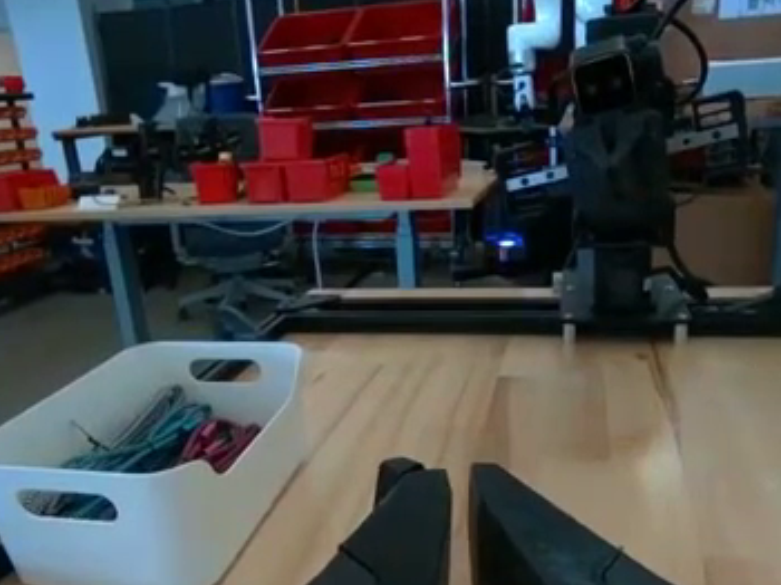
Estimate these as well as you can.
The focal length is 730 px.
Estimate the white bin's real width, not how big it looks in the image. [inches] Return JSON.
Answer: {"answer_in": 7.7}
